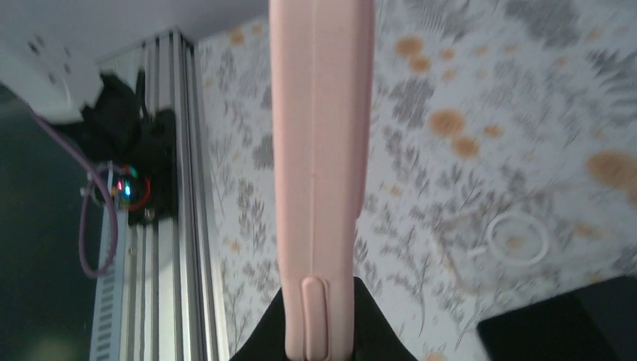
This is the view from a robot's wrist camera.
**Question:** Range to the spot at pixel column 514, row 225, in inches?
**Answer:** Approximately 12.9in

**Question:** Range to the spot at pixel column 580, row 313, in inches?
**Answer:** Approximately 10.9in

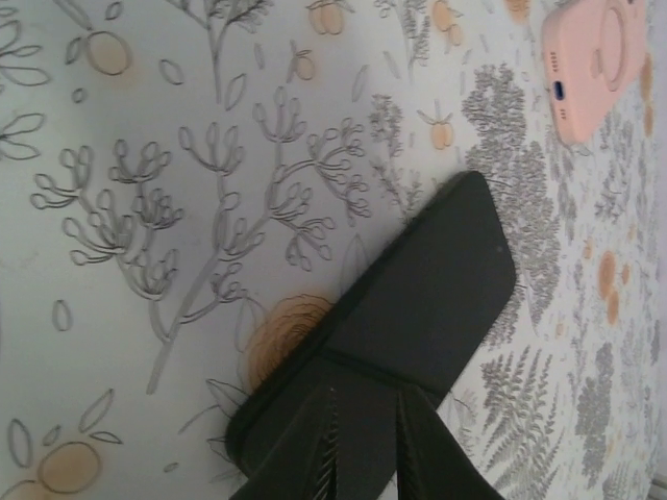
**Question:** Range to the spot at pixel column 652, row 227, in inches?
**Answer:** Approximately 17.0in

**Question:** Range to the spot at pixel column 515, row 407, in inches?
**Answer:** Approximately 10.0in

